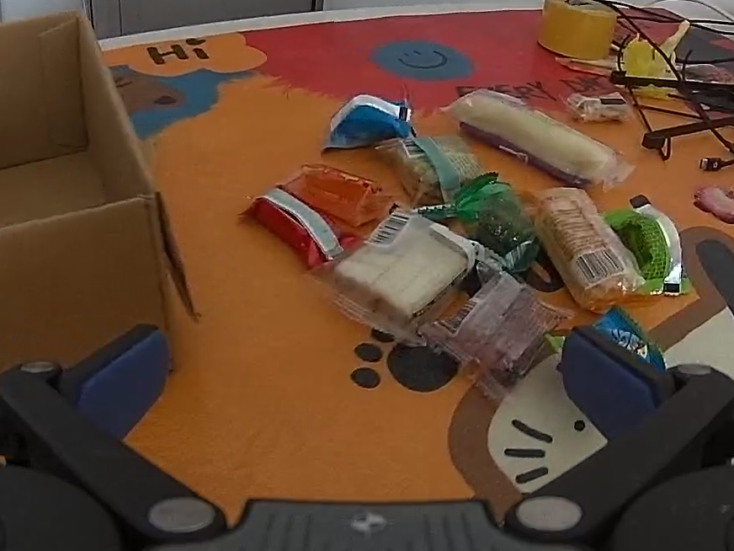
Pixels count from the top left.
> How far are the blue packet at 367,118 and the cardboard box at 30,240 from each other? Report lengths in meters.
0.261 m
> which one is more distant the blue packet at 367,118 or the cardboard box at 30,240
the blue packet
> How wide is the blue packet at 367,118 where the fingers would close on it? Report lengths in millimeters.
34 mm
